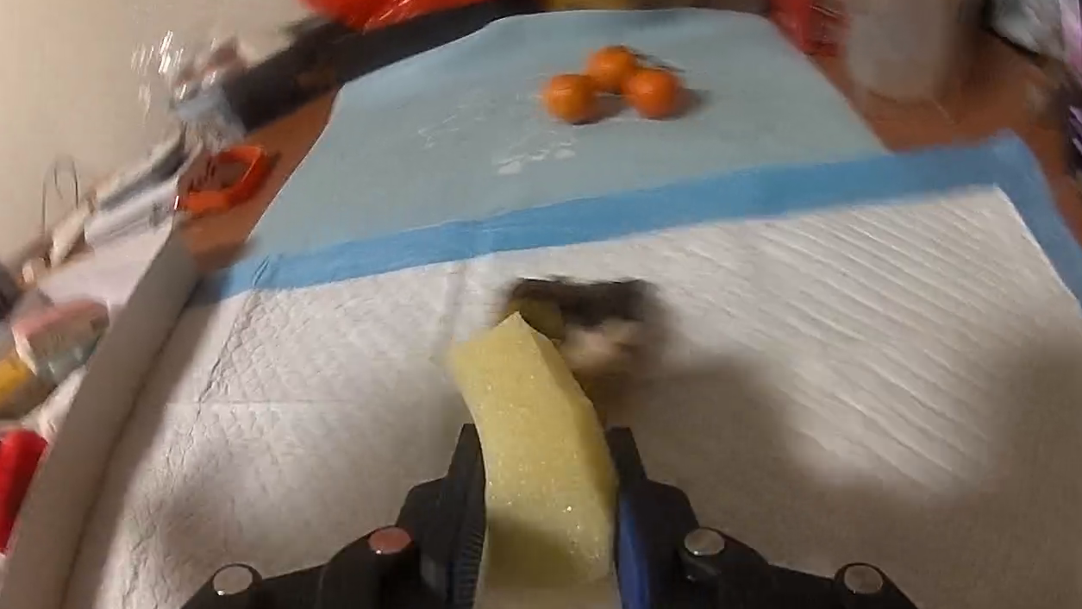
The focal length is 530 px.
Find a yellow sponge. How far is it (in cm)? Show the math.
Position in the image: (549, 468)
Edges: (486, 471), (609, 455)
Span in the image = √((609 − 486)² + (471 − 455)²) = 124 px
Physical span ≈ 2.5 cm
Distance = focal length × physical span / span in the image = 530 × 2.5 / 124 = 10.7 cm
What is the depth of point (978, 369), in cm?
14.1
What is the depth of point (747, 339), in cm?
17.8
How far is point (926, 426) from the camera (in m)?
0.14
